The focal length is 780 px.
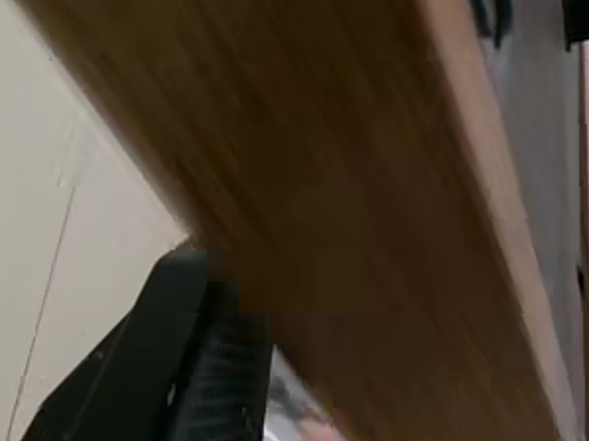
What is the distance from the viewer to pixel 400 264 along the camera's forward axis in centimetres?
6.5

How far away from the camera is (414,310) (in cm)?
6.9

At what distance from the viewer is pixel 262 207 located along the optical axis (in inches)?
2.55

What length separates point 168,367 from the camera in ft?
0.224

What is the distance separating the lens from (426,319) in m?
0.070

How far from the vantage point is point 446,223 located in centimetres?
6.0

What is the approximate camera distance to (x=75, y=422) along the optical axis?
2.65 inches

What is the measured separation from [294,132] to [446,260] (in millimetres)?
17

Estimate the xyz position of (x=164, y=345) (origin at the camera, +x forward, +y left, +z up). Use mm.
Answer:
(70, 11, -11)

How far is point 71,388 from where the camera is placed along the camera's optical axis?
0.233 ft

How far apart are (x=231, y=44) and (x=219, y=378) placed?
0.032m

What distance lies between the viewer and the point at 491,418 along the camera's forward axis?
0.081 m

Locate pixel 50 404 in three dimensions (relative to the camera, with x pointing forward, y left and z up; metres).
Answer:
(0.071, 0.020, -0.015)

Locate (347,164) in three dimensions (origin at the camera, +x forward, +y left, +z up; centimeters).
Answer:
(5.9, -0.4, 0.4)
